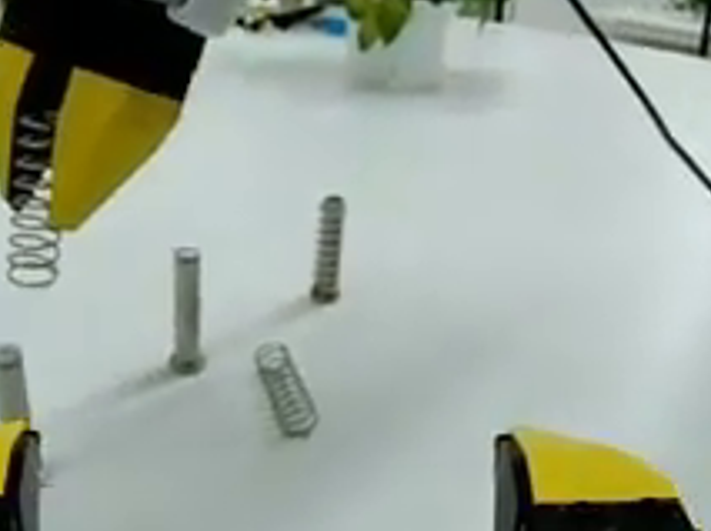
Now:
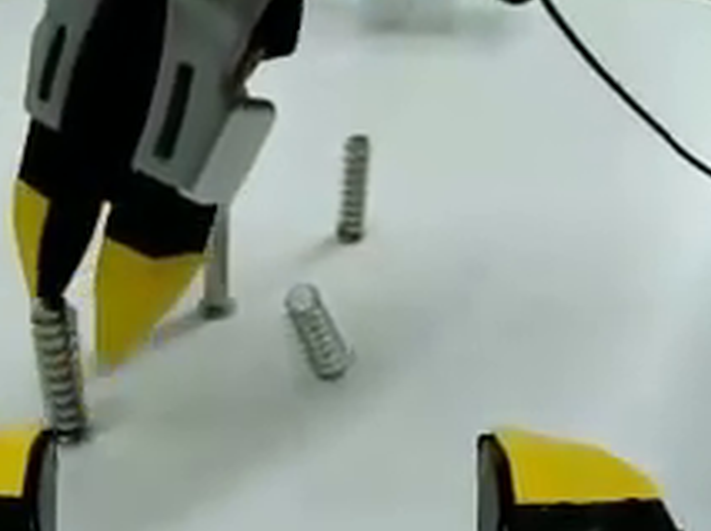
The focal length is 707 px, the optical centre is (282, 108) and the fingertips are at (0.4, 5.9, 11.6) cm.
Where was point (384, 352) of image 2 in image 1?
[356, 410]
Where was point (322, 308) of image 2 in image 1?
[292, 367]
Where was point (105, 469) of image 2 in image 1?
[74, 514]
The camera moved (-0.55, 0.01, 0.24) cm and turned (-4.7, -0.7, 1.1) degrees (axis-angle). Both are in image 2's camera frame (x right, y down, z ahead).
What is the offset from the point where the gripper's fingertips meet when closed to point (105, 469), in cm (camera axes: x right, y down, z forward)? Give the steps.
In image 1: (74, 514)
Lens distortion: too large to triangulate
Depth by eye ≈ 21.4 cm
Right of the camera ≈ -6.1 cm
Down from the camera ≈ 12.4 cm
From the fingertips = (right, down, depth) - fingertips = (-6.1, 12.4, 21.4) - (0.4, 5.9, 11.6) = (-6.5, 6.5, 9.8) cm
Between the fingers? no
